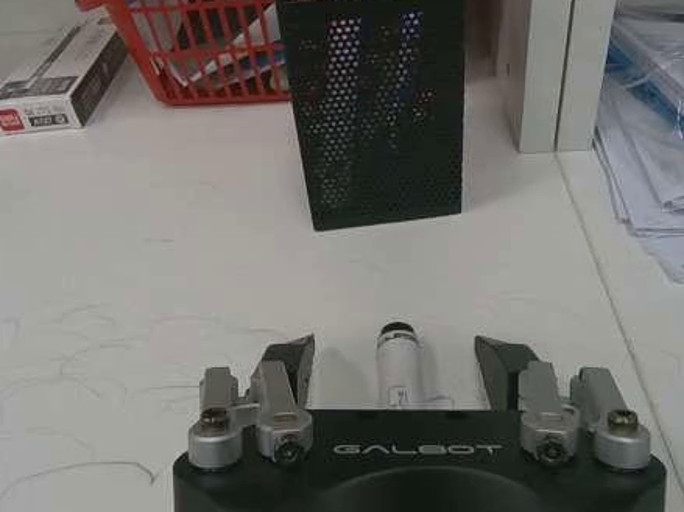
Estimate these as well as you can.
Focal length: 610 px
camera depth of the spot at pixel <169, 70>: 37.0 centimetres
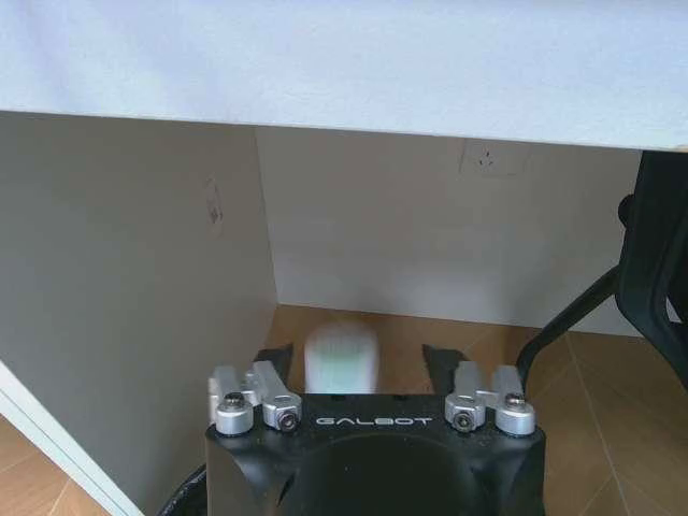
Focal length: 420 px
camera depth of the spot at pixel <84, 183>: 26.1 centimetres
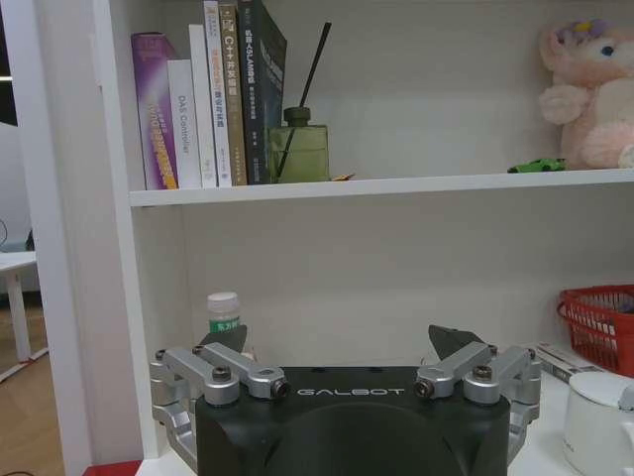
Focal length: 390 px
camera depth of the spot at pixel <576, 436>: 44.7 centimetres
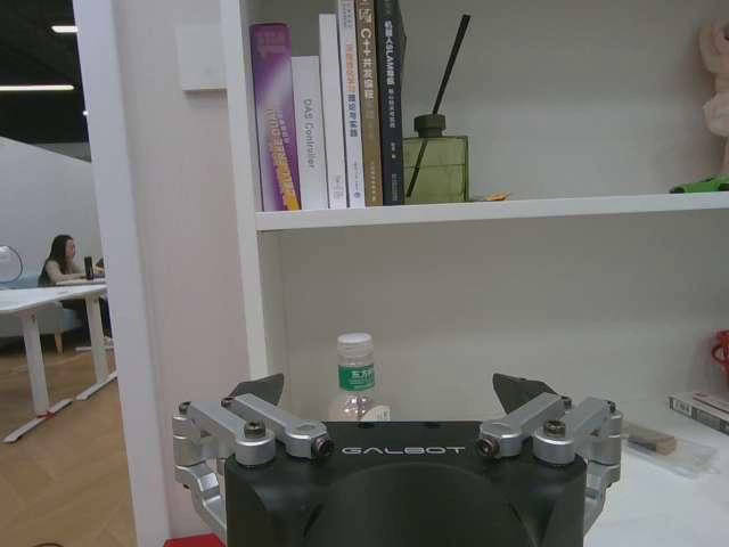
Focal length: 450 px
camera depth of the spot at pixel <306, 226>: 47.1 centimetres
